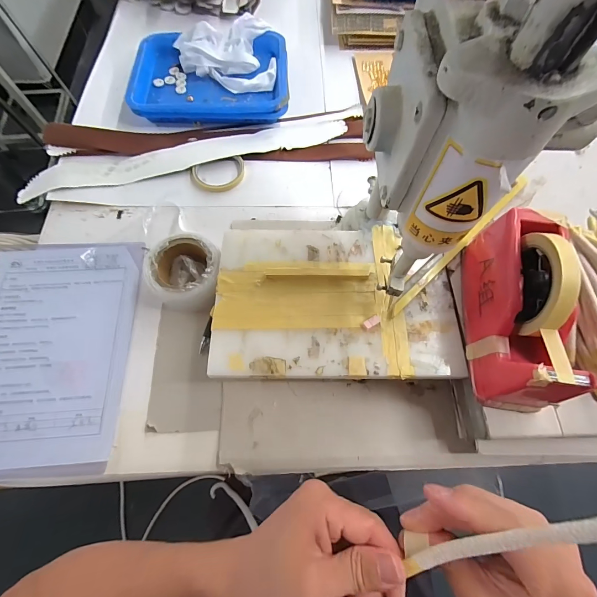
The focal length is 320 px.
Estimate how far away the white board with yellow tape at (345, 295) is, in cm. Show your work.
Opposite edges: (210, 314), (456, 317)
Physical size ≈ 31.3 cm
Apparent size = √((456 − 210)² + (317 − 314)²) = 246 px
Depth = focal length × physical size ÷ apparent size = 320 × 31.3 ÷ 246 = 40.7 cm
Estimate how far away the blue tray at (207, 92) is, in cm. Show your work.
Opposite edges: (127, 82), (288, 79)
Physical size ≈ 31.2 cm
Apparent size = √((288 − 127)² + (82 − 79)²) = 161 px
Depth = focal length × physical size ÷ apparent size = 320 × 31.2 ÷ 161 = 62.0 cm
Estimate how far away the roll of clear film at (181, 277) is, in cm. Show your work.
Opposite edges: (183, 233), (183, 311)
Physical size ≈ 10.8 cm
Apparent size = 311 − 233 = 78 px
Depth = focal length × physical size ÷ apparent size = 320 × 10.8 ÷ 78 = 44.3 cm
